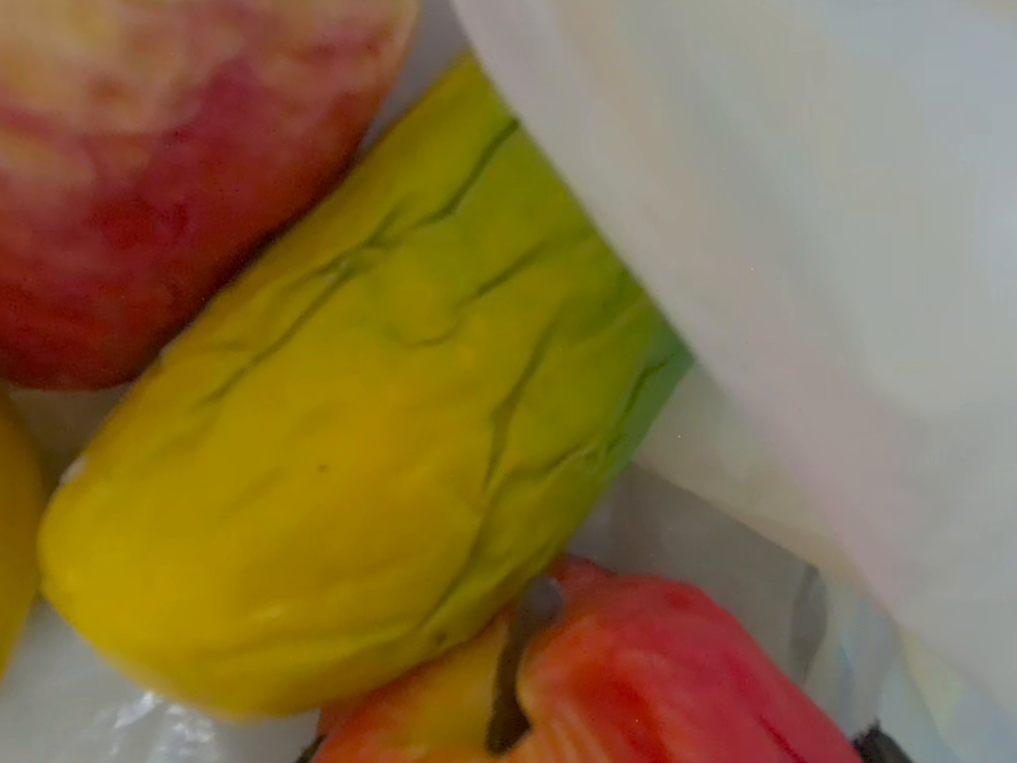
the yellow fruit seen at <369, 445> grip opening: 0.042 m
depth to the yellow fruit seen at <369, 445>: 0.067 m
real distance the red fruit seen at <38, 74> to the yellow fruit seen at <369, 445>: 0.037 m
